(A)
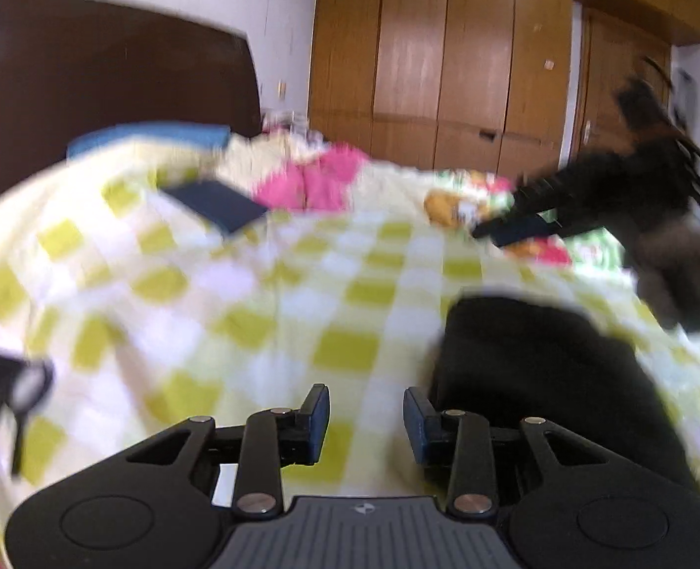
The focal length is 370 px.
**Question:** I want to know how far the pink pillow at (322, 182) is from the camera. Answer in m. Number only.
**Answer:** 0.828

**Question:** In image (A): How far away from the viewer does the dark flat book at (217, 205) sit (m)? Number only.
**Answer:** 0.605

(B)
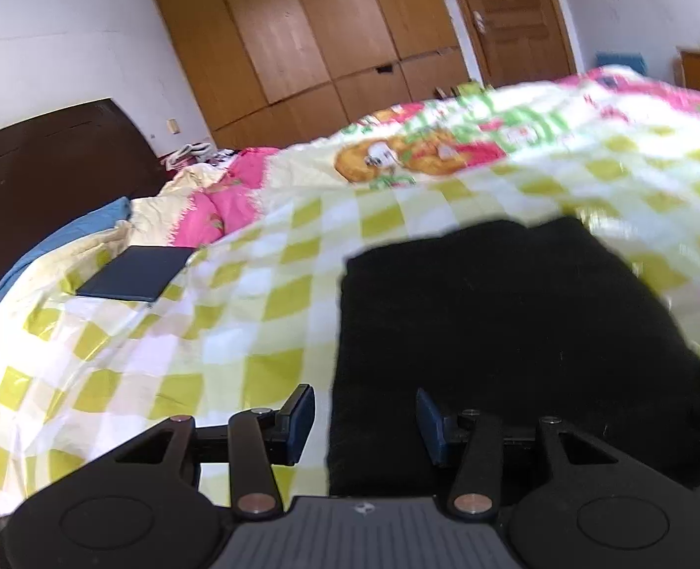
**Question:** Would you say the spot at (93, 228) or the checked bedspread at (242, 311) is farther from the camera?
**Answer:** spot at (93, 228)

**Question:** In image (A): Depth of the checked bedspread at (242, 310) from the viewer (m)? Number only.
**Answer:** 0.361

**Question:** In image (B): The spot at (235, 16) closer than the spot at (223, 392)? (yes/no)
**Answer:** No.

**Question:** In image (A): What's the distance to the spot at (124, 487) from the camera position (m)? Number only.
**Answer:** 0.055

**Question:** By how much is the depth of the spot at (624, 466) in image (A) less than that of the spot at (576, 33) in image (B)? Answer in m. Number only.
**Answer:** 2.022

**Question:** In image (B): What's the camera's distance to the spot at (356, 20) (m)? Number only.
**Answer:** 1.758

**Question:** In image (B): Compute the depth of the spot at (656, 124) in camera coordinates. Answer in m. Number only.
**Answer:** 0.480

